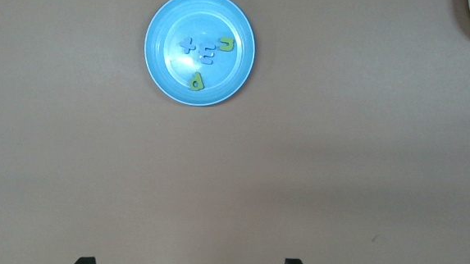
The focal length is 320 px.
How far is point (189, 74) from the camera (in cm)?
59.7
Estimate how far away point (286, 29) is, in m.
0.583
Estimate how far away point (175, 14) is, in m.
0.574
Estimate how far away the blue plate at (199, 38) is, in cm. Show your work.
Real size ≈ 19.9 cm
Edge pixels: (144, 48), (254, 48)
Apparent size = 254 - 144 = 110 px
Distance = focal length * real size / apparent size = 320 * 19.9 / 110 = 57.9 cm
